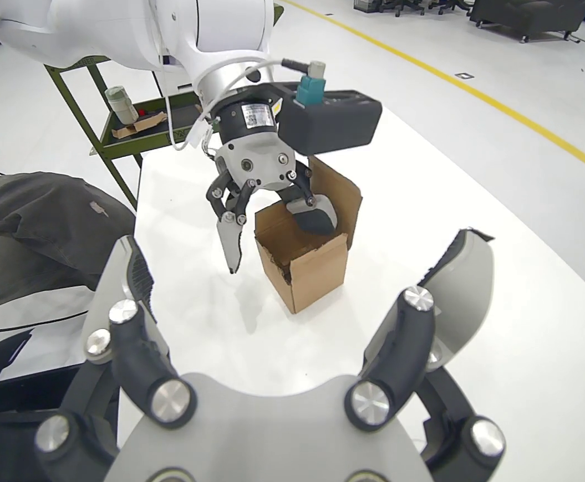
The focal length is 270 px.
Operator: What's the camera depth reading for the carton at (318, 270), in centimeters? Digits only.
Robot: 30.3
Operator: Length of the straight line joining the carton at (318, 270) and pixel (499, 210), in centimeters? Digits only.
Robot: 33.4
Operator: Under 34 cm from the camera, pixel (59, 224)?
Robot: no
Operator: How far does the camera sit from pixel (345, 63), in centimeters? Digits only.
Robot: 190.7
